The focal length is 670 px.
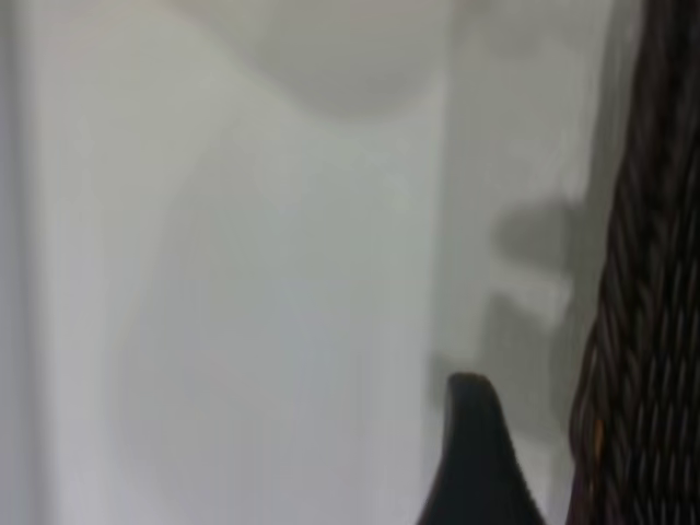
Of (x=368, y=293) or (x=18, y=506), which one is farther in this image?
(x=18, y=506)

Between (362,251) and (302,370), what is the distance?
0.229 ft

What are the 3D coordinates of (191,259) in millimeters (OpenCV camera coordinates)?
(-85, -6, 343)

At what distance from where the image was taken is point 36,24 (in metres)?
0.357

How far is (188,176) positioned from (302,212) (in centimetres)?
6.6

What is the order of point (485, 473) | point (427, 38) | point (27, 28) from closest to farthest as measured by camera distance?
1. point (485, 473)
2. point (427, 38)
3. point (27, 28)

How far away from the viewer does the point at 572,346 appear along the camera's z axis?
0.893 ft

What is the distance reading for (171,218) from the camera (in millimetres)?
343

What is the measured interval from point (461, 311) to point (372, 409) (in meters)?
0.066

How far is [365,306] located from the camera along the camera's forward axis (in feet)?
1.013

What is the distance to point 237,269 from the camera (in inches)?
13.18

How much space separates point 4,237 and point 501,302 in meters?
0.293

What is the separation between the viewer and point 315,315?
321 millimetres

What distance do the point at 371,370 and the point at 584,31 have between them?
0.168 m

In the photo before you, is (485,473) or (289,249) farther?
(289,249)

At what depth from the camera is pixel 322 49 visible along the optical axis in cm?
29.3

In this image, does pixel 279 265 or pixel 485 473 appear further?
pixel 279 265

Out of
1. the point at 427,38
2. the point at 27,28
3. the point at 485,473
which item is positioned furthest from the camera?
the point at 27,28

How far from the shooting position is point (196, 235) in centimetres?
34.0

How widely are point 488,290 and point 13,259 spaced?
283 mm

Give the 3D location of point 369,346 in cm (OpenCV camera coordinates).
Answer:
(0.6, 3.5, 31.2)

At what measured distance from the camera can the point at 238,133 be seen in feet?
1.046

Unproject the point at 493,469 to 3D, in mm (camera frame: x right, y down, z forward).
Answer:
(19, 28, 96)
